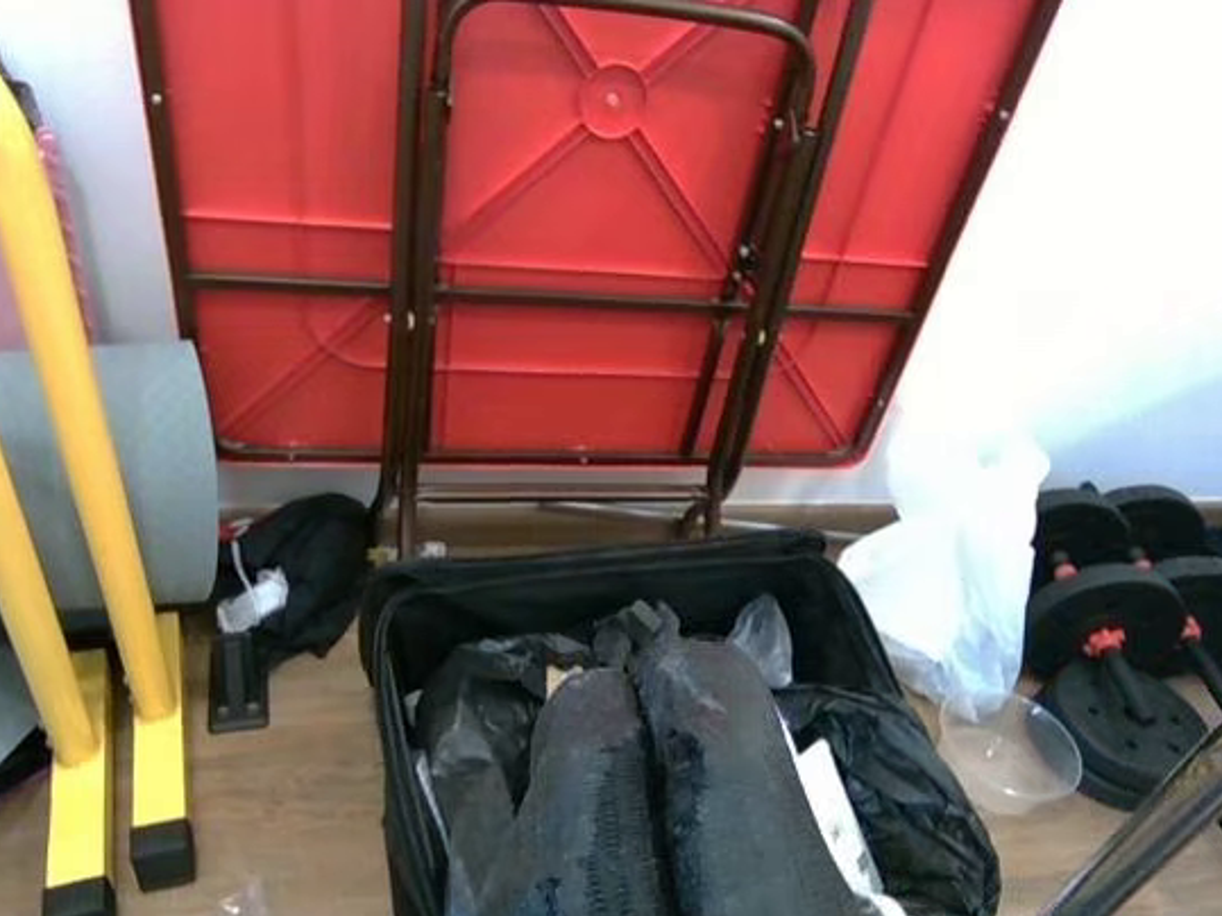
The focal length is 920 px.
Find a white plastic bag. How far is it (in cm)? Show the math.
Position in the image: (942, 577)
Opposite edges: (919, 691), (955, 435)
Size in the image = sqrt((955 - 919)^2 + (691 - 435)^2) = 259 px
Physical size ≈ 34.1 cm
Distance from the camera = focal length * physical size / size in the image = 920 * 34.1 / 259 = 121.1 cm
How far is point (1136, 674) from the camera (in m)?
1.21
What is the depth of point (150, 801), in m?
0.88
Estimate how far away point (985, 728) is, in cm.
119.8
